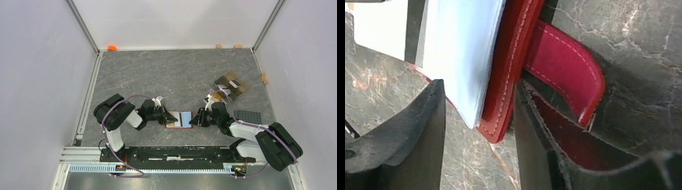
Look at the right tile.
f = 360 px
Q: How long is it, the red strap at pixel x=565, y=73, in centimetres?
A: ~3.4 centimetres
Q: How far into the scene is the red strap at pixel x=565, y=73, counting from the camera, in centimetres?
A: ~13.1 centimetres
